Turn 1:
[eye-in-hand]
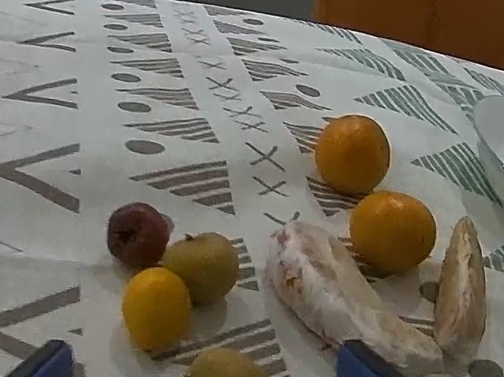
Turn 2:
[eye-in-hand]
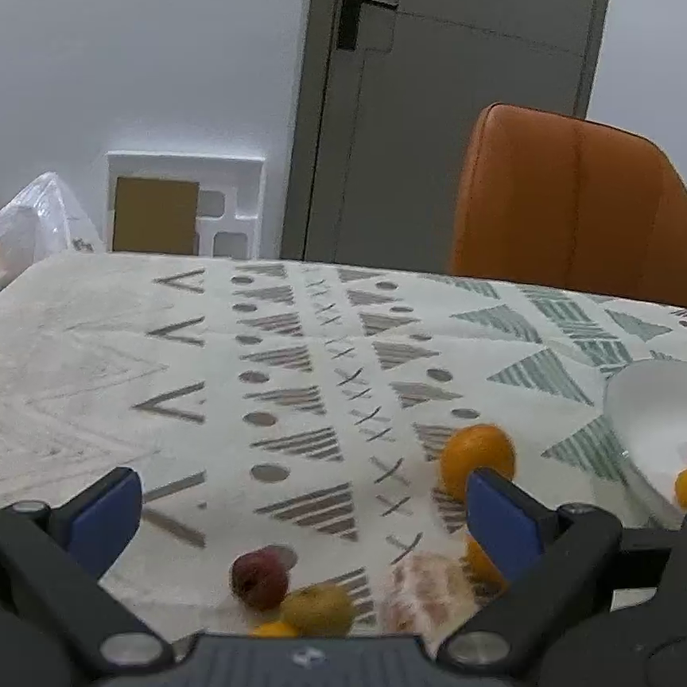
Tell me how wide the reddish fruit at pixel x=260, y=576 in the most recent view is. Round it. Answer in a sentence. The reddish fruit at pixel x=260, y=576 in the most recent view is approximately 2 centimeters in width.
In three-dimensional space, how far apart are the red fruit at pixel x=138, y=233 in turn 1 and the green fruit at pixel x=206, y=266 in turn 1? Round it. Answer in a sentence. A string stretched from the red fruit at pixel x=138, y=233 in turn 1 to the green fruit at pixel x=206, y=266 in turn 1 would measure 3 centimeters.
